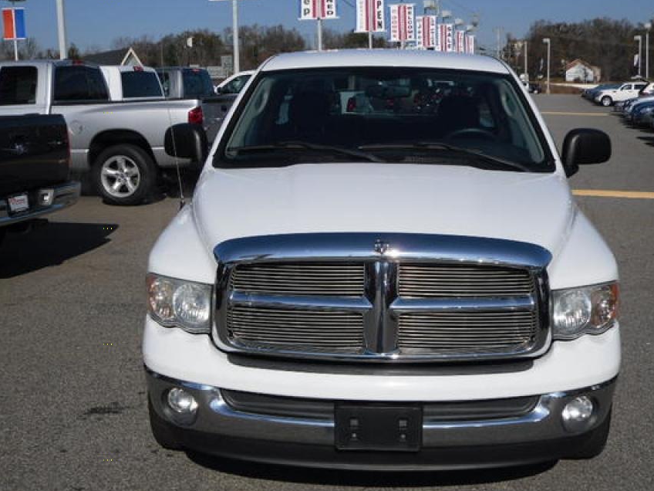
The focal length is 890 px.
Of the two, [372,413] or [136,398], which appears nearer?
[372,413]

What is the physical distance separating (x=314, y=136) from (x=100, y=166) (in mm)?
8442

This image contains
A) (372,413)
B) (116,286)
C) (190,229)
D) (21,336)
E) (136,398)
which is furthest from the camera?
(116,286)

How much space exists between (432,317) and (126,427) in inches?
76.1

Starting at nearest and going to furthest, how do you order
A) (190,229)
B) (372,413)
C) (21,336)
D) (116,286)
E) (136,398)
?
(372,413), (190,229), (136,398), (21,336), (116,286)

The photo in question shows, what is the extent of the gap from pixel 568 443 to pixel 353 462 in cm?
84

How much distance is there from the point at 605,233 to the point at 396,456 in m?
7.86

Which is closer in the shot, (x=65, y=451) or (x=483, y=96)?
(x=65, y=451)

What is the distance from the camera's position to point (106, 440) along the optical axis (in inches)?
171

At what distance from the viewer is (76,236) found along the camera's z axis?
34.1ft

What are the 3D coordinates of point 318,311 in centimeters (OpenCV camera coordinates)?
(-3, 25, 336)

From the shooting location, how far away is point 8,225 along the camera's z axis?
788cm

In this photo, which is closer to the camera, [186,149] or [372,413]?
[372,413]

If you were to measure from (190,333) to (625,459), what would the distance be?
2.11 m

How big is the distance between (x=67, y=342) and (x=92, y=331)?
0.92ft

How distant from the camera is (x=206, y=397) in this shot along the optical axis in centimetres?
338

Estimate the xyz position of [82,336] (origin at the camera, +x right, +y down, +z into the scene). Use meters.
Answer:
(-1.70, 0.64, 6.20)

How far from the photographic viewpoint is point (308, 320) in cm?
337

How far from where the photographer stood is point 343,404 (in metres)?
3.27

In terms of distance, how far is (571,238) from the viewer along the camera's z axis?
3741 mm

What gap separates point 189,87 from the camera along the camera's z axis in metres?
17.0

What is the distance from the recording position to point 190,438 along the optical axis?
137 inches

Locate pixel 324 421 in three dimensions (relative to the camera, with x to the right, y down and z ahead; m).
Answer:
(-0.01, 0.65, 3.28)
